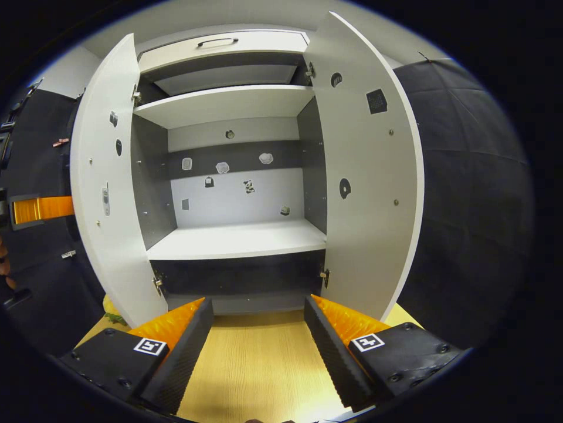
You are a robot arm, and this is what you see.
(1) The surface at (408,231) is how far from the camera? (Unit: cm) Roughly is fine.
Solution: 18 centimeters
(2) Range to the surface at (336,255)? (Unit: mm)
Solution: 390 millimeters
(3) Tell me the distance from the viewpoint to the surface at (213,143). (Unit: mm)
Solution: 590 millimeters
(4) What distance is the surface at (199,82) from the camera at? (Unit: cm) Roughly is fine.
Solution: 48 centimeters
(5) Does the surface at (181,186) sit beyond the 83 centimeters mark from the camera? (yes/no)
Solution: no
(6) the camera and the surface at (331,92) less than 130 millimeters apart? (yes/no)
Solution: no
